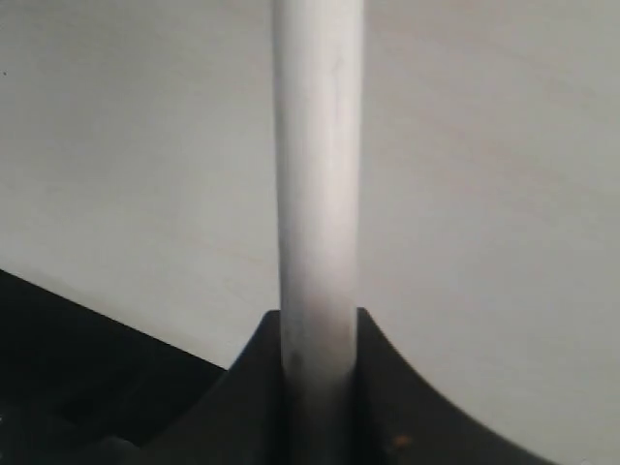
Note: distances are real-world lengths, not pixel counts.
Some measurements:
The segment joining the point at (434,416) and the point at (248,232) has a length of 17.3 cm.
Taking depth into account, the point at (28,119) and the point at (517,377) are 27.4 cm apart.
The point at (434,416) is at a depth of 7.2 cm.
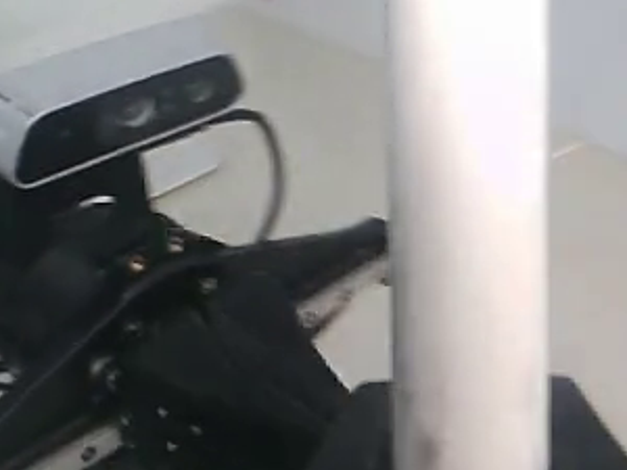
The segment joining the point at (521,197) and the point at (293,5) has a length of 146.6 cm.
Taking depth into account, the point at (425,72) and the point at (494,224) are 1.3 cm apart.
The point at (364,105) is at a depth of 126.6 cm.
